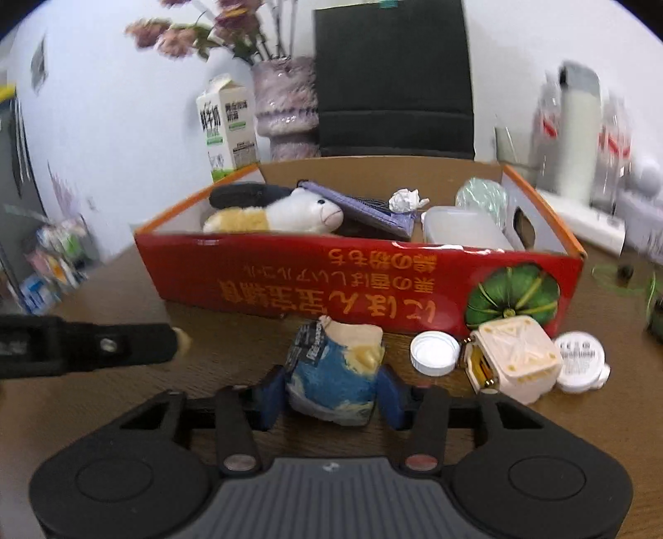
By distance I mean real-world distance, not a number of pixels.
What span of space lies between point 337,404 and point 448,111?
43.0 cm

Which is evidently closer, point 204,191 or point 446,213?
point 446,213

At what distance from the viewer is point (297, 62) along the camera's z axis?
40.7cm

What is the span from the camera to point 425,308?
0.176 m

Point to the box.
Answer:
[290, 286]

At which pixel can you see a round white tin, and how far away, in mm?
(580,360), 134 mm

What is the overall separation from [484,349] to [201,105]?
577mm

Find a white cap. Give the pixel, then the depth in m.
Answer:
(434,354), 0.168 m

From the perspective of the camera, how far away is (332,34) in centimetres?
35.7

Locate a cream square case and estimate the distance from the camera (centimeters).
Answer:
[514,360], 12.8 centimeters

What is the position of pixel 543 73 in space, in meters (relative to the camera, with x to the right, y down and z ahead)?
(0.358, -0.383, 0.323)

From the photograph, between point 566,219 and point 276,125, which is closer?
point 566,219

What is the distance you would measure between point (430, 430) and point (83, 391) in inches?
9.81

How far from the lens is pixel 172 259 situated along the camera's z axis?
217 millimetres

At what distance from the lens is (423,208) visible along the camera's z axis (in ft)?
1.158

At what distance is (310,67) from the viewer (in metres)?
0.426

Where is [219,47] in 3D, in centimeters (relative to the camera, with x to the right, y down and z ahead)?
(-20.8, -46.0, 39.4)

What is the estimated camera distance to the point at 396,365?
178mm

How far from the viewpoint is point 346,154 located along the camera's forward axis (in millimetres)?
475

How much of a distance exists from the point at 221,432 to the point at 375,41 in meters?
0.512

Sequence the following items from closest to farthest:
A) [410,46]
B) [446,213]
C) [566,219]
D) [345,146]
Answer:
[446,213] → [566,219] → [410,46] → [345,146]
